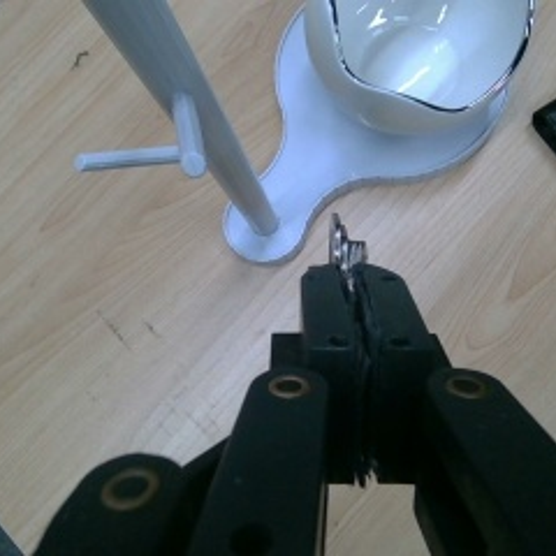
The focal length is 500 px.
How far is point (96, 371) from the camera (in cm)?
35.6
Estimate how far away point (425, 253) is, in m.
0.347
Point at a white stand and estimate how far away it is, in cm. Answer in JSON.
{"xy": [339, 156], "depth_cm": 35.3}
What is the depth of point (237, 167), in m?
0.246
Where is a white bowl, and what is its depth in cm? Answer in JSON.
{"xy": [413, 59], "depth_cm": 35.6}
